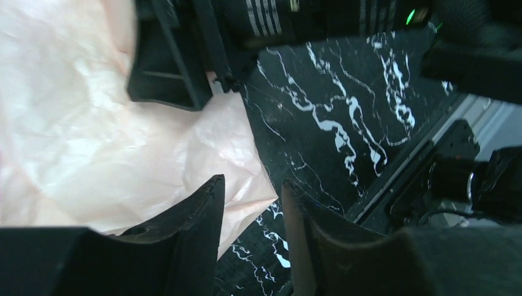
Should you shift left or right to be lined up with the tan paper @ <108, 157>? left
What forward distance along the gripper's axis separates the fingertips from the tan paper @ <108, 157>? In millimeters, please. 53 mm
